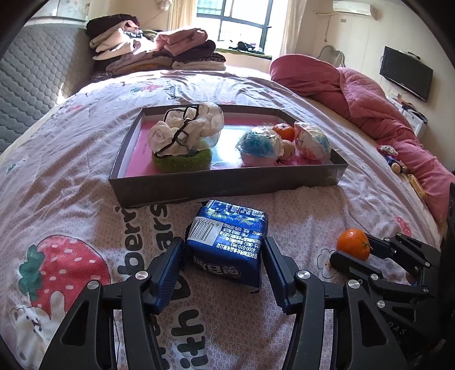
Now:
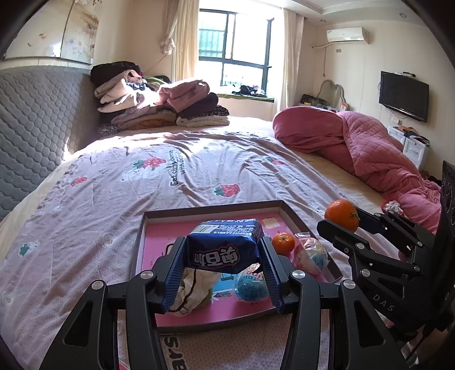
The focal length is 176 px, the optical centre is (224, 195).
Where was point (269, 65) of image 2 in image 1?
[269, 26]
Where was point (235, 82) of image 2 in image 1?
[232, 38]
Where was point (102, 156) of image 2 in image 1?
[98, 90]
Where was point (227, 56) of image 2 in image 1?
[225, 14]
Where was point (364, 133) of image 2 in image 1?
[361, 86]
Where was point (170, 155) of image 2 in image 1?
[168, 83]
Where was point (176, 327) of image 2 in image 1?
[167, 176]
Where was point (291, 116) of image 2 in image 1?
[288, 61]
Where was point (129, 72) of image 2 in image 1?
[126, 22]
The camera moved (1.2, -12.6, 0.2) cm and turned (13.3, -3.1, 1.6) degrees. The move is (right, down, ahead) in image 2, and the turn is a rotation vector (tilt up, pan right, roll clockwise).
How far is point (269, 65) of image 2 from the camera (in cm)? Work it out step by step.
Same point in image 1: (269, 26)
Lens distortion: too large to triangulate
Estimated depth ≈ 274.3 cm
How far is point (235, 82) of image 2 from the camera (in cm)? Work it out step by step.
Same point in image 1: (232, 38)
Lens distortion: too large to triangulate
Estimated depth ≈ 296.5 cm
